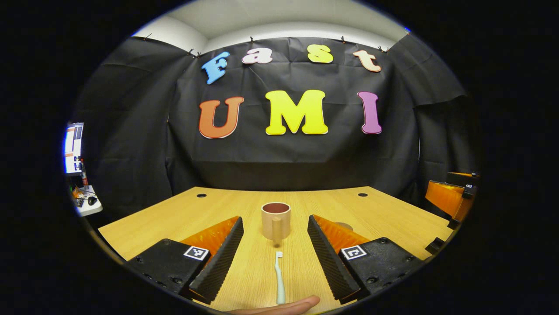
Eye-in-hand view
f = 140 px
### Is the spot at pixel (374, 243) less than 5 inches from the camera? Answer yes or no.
yes

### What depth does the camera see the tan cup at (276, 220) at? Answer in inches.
The depth is 10.9 inches.

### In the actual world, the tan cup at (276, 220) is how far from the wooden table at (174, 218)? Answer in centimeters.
Close to 36.8 centimeters.

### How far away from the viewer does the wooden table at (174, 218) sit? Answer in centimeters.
It's roughly 34.5 centimeters from the lens.

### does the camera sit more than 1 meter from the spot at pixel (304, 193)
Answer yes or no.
no

